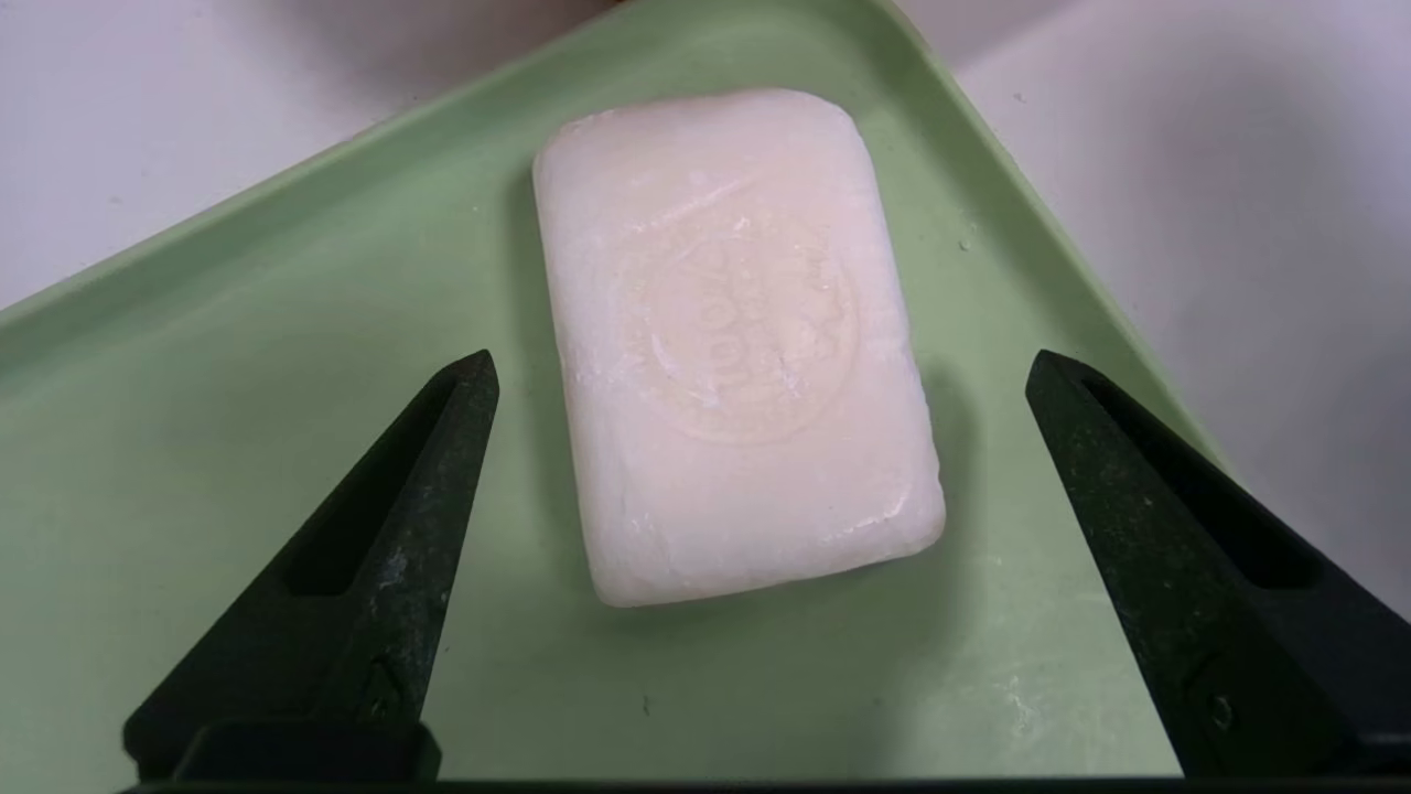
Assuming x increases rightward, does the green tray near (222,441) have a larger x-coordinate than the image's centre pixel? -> No
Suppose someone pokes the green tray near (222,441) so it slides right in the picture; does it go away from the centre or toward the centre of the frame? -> Toward the centre
